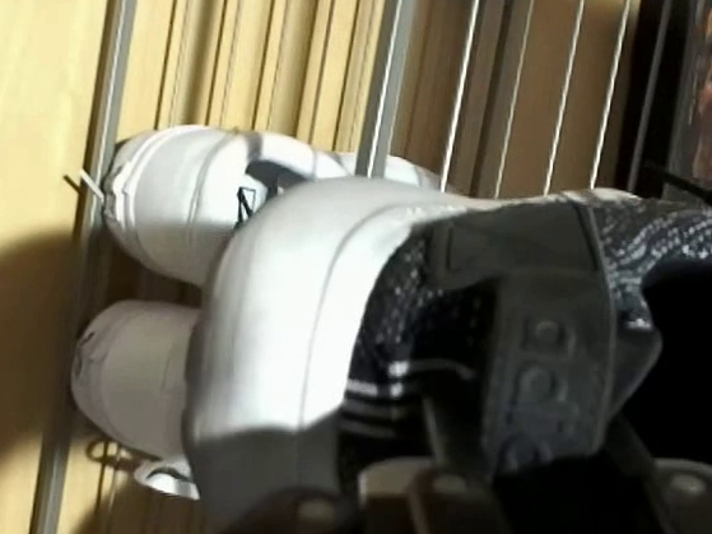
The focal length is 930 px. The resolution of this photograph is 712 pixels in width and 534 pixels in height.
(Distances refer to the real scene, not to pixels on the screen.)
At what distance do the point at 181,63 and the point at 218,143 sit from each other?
93 millimetres

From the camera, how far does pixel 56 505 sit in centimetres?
50.4

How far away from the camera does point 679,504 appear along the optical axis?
11.9cm

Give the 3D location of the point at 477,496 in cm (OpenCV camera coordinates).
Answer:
(1.6, 3.0, 12.1)

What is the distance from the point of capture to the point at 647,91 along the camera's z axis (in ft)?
2.645

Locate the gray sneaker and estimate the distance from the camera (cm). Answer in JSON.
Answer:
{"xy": [538, 315], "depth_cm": 13.8}

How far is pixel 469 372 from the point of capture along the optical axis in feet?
0.511

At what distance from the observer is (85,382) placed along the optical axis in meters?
0.469

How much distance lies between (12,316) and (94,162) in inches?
3.56

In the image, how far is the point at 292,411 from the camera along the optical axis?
16.1cm

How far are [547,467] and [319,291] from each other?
52 millimetres

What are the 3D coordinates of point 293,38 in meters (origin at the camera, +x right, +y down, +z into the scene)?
(-0.038, -0.137, 0.580)

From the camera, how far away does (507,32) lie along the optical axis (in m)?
0.707

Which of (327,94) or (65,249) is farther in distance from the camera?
(327,94)

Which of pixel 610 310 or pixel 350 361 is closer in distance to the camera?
pixel 610 310

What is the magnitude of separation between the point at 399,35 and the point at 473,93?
36.7 cm

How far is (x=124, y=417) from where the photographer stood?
44.3cm
